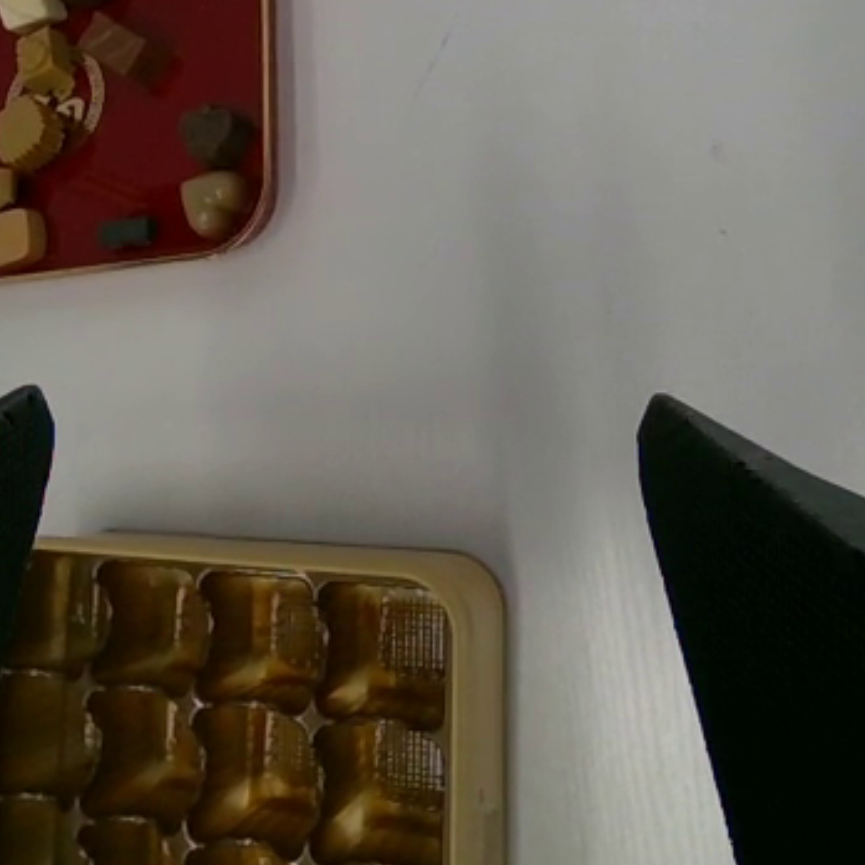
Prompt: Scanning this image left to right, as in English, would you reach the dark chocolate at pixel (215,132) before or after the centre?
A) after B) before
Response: B

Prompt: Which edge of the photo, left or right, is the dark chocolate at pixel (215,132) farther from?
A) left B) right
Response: B

